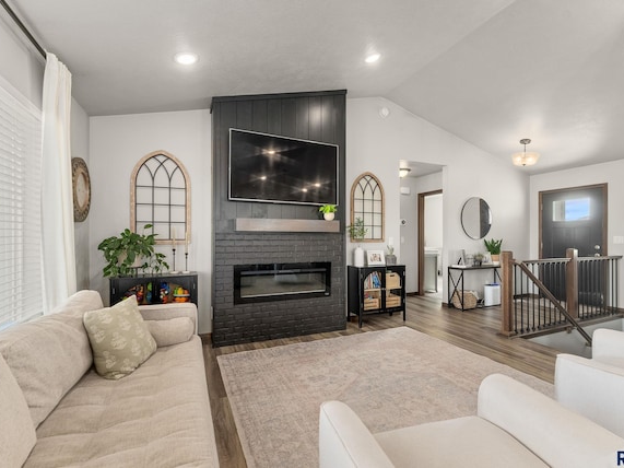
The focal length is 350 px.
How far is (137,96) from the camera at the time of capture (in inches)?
137

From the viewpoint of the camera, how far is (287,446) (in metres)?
2.00

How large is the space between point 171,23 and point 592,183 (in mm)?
6470

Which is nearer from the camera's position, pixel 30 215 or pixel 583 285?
pixel 30 215

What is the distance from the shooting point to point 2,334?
149 centimetres

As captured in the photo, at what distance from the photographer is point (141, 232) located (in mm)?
3969

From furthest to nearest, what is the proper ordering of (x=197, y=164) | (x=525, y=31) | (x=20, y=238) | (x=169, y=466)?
(x=197, y=164)
(x=525, y=31)
(x=20, y=238)
(x=169, y=466)

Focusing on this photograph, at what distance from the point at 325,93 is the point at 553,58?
96.8 inches

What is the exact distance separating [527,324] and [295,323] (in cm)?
293

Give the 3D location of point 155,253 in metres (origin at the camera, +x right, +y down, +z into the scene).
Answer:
(-1.73, 0.21, 3.92)

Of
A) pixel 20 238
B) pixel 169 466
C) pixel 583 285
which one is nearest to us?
pixel 169 466

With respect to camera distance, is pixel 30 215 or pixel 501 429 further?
pixel 30 215

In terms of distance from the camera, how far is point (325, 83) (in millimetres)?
4140

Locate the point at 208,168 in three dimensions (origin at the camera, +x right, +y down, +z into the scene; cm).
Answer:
(-122, -77, 418)

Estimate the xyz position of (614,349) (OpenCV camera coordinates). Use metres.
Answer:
(1.77, 0.67, 2.04)

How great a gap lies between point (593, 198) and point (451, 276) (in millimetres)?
2594

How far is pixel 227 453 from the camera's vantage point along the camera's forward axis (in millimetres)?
1957

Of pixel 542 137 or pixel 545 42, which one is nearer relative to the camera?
pixel 545 42

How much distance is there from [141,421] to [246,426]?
927 millimetres

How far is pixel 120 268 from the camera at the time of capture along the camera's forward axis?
137 inches

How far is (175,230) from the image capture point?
13.0 ft

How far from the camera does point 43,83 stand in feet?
8.62

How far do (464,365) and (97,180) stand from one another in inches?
163
